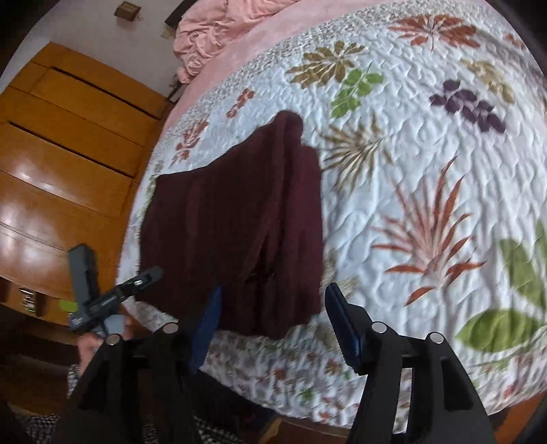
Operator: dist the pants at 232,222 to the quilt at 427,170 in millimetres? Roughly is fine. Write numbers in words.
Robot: One hundred sixty-one millimetres.
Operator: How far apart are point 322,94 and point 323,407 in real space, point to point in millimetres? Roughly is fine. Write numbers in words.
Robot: Three hundred thirty millimetres.
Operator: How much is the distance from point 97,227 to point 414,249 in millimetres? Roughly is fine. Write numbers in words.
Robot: One thousand eight hundred eighty-six millimetres.
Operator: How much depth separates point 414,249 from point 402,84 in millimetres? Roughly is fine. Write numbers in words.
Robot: Twenty-nine millimetres.
